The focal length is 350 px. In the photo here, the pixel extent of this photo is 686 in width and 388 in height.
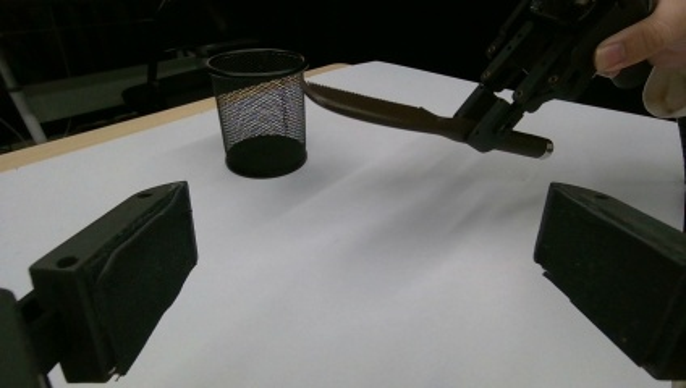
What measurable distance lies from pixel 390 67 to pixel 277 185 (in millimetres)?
447

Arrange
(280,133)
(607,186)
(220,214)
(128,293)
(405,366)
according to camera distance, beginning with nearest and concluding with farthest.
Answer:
1. (128,293)
2. (405,366)
3. (220,214)
4. (280,133)
5. (607,186)

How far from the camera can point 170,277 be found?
3.27 inches

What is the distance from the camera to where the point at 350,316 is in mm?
210

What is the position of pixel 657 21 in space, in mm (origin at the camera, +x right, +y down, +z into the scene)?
(181, -99, 201)

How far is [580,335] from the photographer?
7.97 inches

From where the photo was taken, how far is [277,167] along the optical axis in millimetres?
333

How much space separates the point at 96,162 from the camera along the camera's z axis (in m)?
0.352

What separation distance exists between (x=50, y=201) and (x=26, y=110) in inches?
54.66

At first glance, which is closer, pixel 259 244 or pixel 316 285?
pixel 316 285

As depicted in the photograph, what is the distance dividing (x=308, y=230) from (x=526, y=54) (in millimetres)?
210

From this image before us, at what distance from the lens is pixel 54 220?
0.276m

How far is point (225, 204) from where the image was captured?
11.80 inches

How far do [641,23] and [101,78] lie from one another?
1773 mm

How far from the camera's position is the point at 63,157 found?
1.178ft

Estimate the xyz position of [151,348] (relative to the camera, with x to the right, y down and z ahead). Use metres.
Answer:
(-0.104, 0.084, 0.190)

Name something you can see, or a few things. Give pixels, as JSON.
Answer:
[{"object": "mesh cup", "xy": [261, 113]}]
